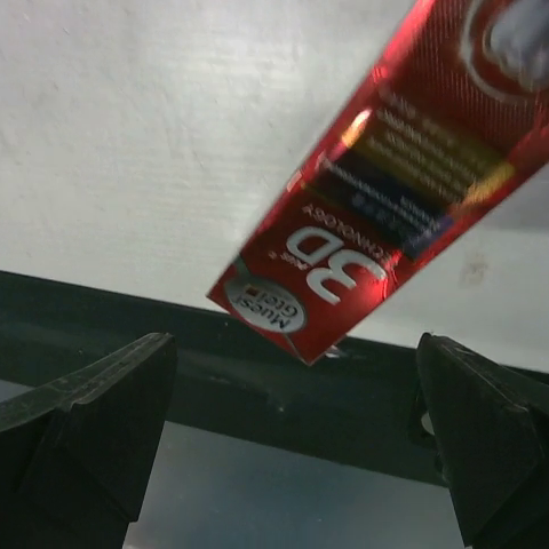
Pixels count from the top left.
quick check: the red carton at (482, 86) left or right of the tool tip right
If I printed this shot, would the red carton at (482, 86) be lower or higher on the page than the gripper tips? higher
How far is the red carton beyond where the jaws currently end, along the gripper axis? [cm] 2.6
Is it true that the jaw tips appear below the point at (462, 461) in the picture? no
